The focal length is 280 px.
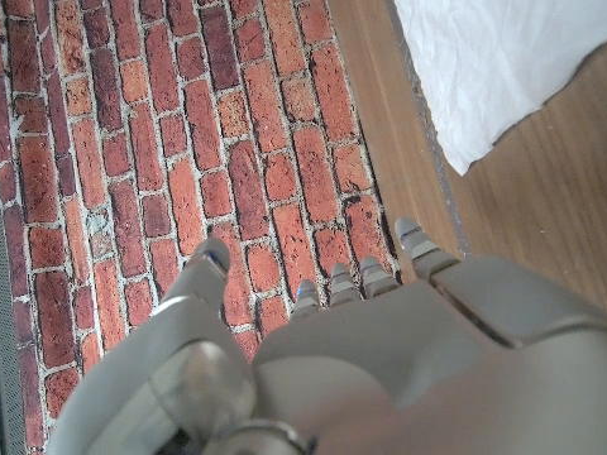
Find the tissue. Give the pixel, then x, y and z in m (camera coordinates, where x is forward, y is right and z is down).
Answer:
(512, 70), at (0.148, 0.109, -0.075)

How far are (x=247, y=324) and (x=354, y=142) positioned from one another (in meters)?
0.386

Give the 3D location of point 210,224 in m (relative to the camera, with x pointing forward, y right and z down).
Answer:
(0.568, -0.187, -0.006)

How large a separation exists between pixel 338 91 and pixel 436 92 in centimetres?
36.8

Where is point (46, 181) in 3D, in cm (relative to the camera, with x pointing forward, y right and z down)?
(63.6, -57.9, -9.5)

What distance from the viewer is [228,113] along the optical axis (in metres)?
0.587

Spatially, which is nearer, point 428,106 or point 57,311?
point 428,106

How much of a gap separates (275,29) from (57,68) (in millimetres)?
511

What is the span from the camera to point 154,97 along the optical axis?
0.613 m

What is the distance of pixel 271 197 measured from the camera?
557mm

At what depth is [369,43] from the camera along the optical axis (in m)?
0.382

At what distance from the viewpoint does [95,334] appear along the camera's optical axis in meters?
0.588

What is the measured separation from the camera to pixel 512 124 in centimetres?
16.0

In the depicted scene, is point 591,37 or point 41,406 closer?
point 591,37

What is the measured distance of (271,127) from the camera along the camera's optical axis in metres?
0.572

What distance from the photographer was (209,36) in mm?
612

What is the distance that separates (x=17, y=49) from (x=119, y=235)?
492 millimetres

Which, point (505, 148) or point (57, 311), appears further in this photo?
point (57, 311)
